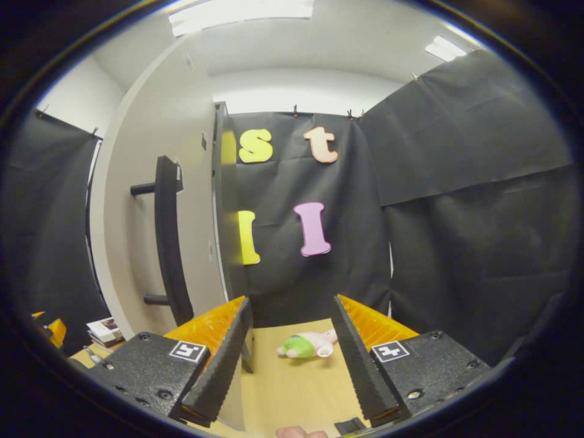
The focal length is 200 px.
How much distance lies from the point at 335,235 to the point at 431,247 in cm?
46.6

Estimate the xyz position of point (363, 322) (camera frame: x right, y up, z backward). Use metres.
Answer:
(0.044, -0.072, -0.099)

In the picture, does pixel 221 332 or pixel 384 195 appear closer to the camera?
pixel 221 332

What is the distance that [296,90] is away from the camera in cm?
101.8

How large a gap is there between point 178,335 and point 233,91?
140.8 cm

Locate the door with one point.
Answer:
(160, 213)

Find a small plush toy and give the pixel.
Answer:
(308, 344)

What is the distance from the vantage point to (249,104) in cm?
103.6

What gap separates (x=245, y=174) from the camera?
94.8 centimetres

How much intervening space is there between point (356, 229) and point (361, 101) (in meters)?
0.974

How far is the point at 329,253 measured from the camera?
0.928 metres

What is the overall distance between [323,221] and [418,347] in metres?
0.898

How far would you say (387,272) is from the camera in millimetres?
908

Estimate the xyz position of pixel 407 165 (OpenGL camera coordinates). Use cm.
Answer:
(53.4, 28.3, -76.3)

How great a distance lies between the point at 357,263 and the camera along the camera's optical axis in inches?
36.28

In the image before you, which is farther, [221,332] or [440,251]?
[440,251]

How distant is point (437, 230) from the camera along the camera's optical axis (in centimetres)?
64.1

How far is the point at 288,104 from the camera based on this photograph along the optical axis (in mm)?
1064

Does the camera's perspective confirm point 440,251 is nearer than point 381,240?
Yes
